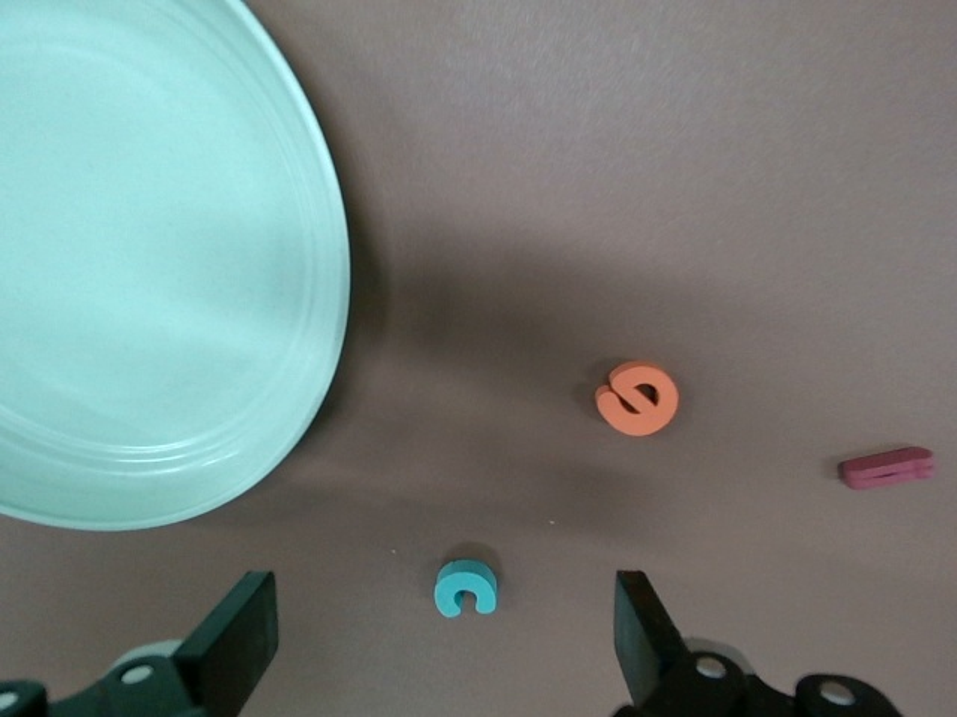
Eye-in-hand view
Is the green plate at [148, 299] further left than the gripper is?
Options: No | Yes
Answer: Yes
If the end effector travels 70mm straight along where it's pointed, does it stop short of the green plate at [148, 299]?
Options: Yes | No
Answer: No
